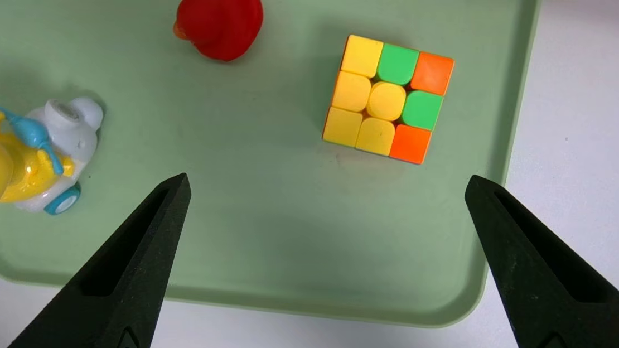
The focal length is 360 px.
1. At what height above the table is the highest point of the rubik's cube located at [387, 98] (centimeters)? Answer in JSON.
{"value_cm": 5.8}
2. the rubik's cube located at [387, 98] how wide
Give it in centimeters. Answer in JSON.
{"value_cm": 5.4}
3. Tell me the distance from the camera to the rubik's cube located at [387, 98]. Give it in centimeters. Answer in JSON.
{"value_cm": 18.5}
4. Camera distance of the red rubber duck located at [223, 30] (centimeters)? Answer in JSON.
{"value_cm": 21.3}
